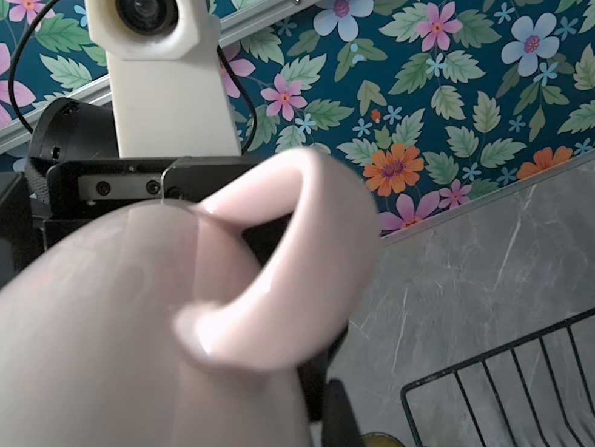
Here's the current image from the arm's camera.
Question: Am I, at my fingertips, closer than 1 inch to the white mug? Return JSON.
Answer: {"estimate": false}

